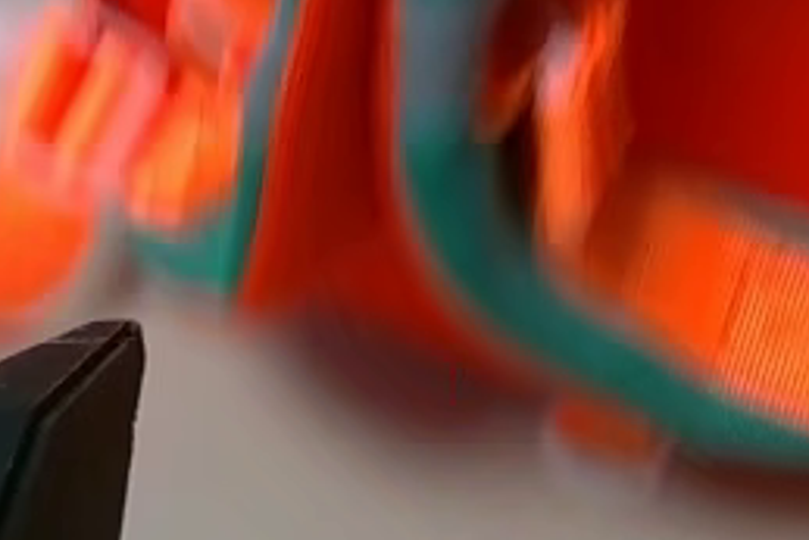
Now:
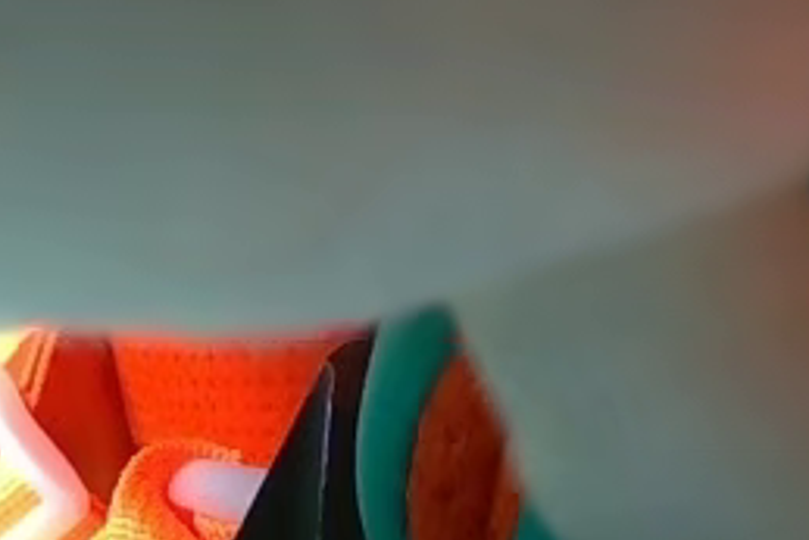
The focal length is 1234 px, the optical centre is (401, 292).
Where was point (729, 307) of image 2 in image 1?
out of view
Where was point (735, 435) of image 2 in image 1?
out of view
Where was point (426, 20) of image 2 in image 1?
out of view
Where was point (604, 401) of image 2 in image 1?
out of view
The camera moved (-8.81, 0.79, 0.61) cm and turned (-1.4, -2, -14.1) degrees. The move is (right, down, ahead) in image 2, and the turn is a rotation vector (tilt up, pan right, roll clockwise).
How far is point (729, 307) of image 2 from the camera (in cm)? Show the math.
In image 1: out of view, so can't triangulate
Depth by eye ≈ 6.6 cm
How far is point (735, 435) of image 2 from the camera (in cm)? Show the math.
In image 1: out of view, so can't triangulate
Depth by eye ≈ 6.8 cm
